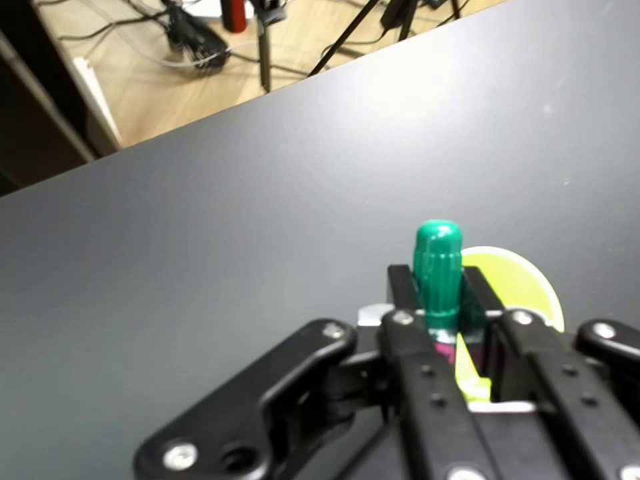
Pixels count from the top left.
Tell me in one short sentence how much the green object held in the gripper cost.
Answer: I can't tell its price from the photo.
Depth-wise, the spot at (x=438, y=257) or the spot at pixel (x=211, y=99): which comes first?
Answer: The spot at (x=438, y=257)
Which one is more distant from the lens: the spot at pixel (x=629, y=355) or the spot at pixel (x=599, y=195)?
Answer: The spot at pixel (x=599, y=195)
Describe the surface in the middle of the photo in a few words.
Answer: A smooth, dark grey tabletop.
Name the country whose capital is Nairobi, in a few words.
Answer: Kenya
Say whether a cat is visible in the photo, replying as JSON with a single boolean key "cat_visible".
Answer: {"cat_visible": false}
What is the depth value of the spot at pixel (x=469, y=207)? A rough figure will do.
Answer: About 400 mm
